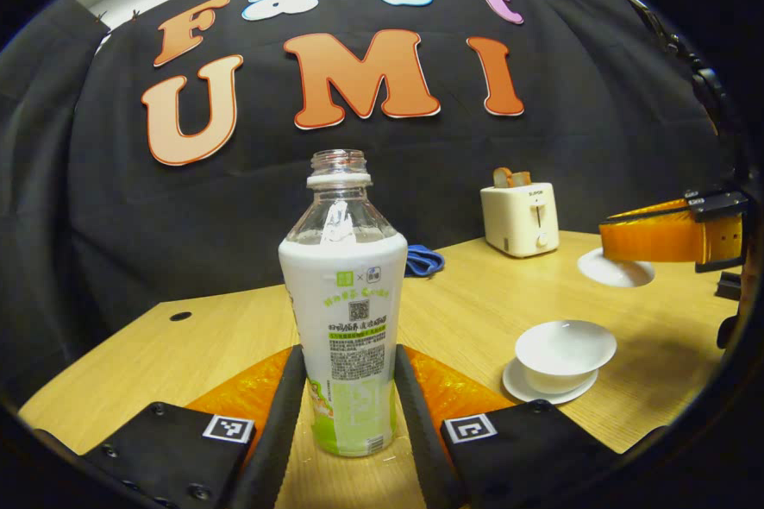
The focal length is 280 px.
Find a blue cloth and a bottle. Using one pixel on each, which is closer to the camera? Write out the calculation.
Blue cloth: at (426, 260), depth ≈ 51.2 cm
Bottle: at (341, 249), depth ≈ 10.0 cm
Comparison: 10.0 < 51.2
Closer: bottle
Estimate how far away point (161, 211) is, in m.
0.568
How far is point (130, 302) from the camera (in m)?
0.595
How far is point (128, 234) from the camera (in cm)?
56.4
